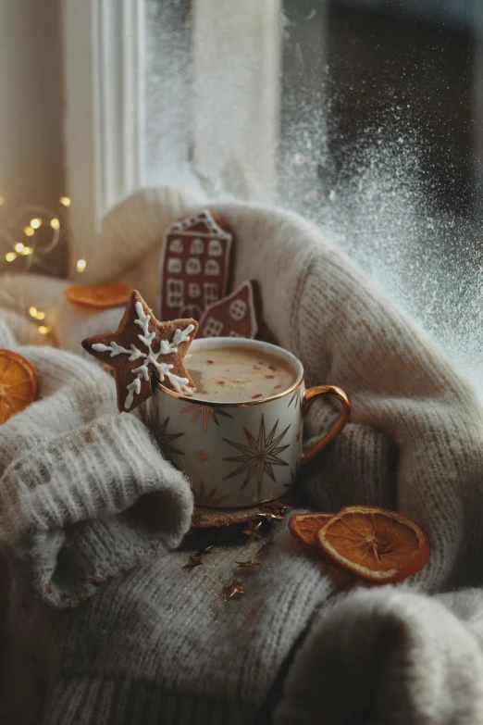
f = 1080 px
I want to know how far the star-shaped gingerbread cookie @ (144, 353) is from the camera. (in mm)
The depth is 622 mm.
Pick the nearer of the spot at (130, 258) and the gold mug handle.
The gold mug handle, I think.
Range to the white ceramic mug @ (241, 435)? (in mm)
The white ceramic mug @ (241, 435) sits about 617 mm away.
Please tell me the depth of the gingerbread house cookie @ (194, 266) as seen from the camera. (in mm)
Looks like 813 mm.
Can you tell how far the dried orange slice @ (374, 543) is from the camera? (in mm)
Approximately 589 mm.
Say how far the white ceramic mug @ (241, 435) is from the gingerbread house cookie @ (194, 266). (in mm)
~229 mm
